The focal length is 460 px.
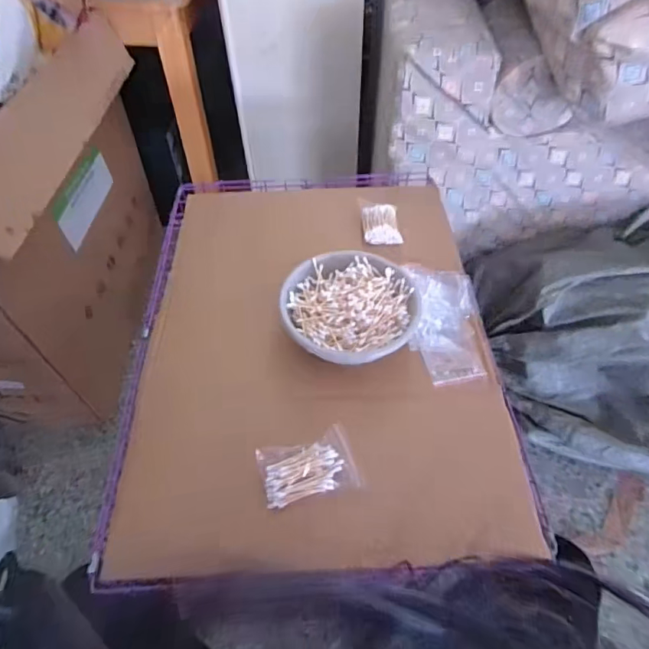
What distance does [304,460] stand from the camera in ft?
1.747

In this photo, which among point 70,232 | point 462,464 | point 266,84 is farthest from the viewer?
point 266,84

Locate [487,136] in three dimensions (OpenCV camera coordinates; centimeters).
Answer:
(33.6, -38.7, 94.0)

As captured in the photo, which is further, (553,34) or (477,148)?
(477,148)

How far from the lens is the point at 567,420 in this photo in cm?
103.6

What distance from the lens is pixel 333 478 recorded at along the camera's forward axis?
532 mm

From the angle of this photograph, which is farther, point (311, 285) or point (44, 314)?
point (44, 314)

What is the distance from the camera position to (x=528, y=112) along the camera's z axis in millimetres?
900

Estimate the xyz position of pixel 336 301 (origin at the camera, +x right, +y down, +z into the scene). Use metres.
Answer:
(0.017, -0.031, 0.635)

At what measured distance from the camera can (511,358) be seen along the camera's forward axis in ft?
3.589

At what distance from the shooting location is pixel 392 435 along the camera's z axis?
567mm

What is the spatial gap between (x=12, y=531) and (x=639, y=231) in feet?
5.155

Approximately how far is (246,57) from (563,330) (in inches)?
38.29

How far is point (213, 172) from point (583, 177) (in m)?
1.052

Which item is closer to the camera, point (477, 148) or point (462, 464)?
point (462, 464)

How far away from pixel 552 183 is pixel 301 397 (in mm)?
821

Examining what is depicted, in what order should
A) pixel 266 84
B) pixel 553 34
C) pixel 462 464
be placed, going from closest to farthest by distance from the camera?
pixel 462 464 < pixel 553 34 < pixel 266 84

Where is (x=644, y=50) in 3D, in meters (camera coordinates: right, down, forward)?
(0.477, -0.408, 0.682)

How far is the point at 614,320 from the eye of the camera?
954 millimetres

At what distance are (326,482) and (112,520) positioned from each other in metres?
0.238

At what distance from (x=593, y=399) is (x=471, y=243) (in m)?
0.462

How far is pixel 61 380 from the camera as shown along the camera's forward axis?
108.0 cm

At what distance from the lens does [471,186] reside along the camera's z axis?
1.035 m
